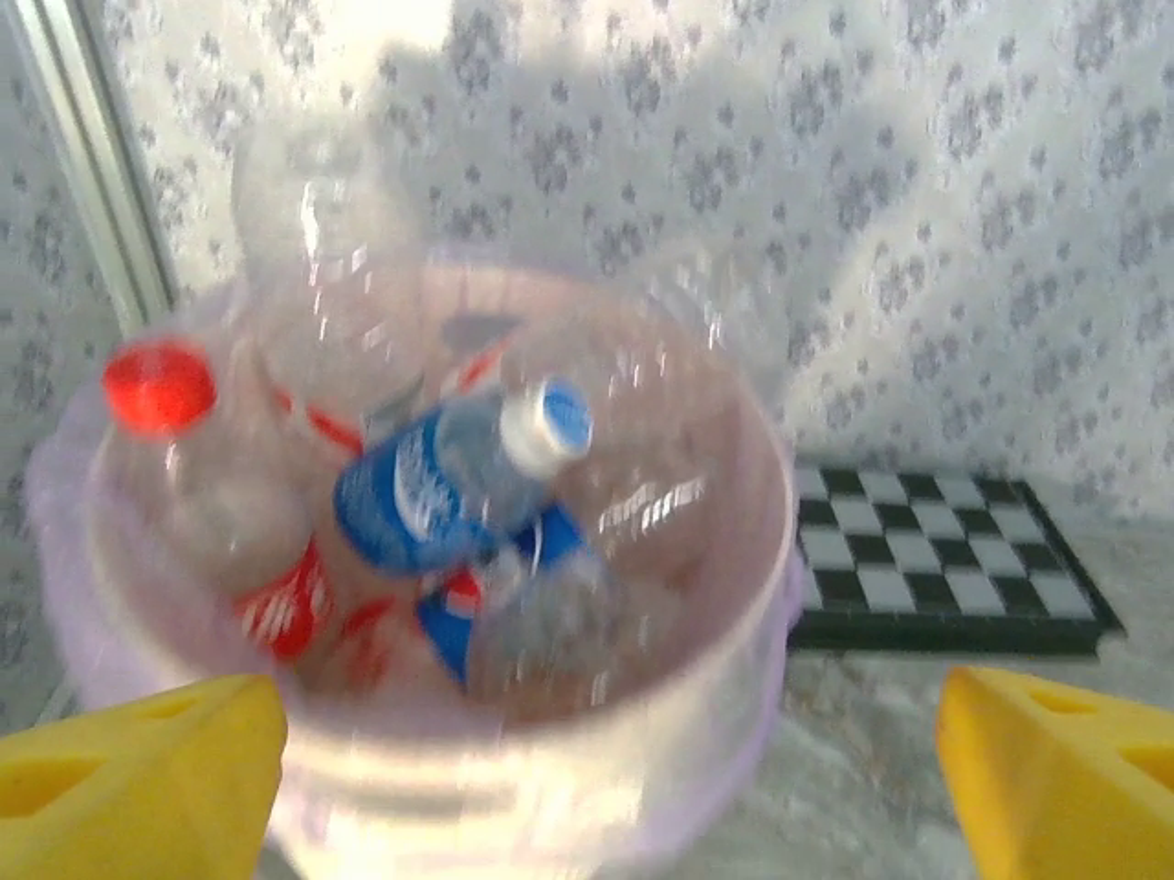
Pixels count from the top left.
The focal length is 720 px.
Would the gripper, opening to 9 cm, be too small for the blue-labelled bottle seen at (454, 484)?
no

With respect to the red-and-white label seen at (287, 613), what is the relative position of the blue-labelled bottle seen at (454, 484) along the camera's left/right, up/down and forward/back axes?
right by 6.2 cm, up by 4.8 cm, forward by 0.8 cm

